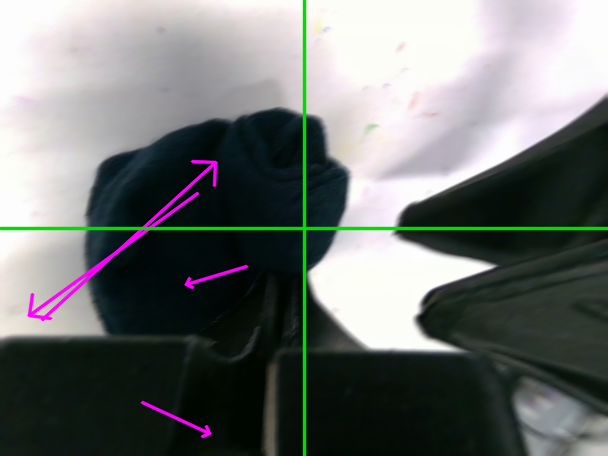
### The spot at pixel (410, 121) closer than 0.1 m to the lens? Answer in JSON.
{"answer": false}

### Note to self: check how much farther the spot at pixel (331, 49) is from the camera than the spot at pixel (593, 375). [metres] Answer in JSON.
{"answer_m": 0.051}

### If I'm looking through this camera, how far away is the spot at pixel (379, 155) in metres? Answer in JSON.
{"answer_m": 0.183}

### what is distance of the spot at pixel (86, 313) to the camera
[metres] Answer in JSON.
{"answer_m": 0.125}

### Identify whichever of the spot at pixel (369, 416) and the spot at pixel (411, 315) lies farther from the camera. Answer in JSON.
{"answer": "spot at pixel (411, 315)"}

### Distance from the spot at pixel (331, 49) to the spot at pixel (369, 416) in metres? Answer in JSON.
{"answer_m": 0.148}

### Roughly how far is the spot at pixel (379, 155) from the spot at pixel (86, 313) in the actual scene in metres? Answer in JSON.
{"answer_m": 0.142}

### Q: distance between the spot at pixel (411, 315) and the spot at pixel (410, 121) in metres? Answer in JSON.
{"answer_m": 0.129}

